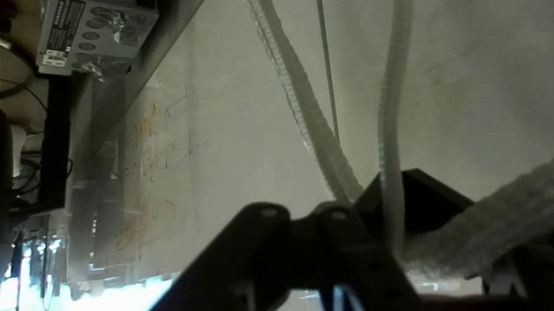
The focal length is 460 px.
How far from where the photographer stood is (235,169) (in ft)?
1.631

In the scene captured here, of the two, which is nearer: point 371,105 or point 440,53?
point 440,53

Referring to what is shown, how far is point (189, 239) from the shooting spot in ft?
1.990

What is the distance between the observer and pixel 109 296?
38.48 inches

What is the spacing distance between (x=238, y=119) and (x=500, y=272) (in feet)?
1.358

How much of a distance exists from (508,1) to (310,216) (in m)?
0.170

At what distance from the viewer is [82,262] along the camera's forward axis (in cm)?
128.1

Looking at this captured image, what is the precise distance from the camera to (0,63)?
1199mm

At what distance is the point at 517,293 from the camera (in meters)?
0.089

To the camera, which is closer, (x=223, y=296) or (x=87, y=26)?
(x=223, y=296)

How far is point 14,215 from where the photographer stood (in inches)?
45.23

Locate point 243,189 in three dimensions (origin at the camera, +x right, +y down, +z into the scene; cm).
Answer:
(-3.3, 3.4, 47.9)

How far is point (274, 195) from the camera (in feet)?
1.391

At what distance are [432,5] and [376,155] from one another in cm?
10.2

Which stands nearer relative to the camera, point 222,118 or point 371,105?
point 371,105

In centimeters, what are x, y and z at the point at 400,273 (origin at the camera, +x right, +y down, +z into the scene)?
(2.5, 2.4, 9.4)

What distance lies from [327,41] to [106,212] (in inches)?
33.17
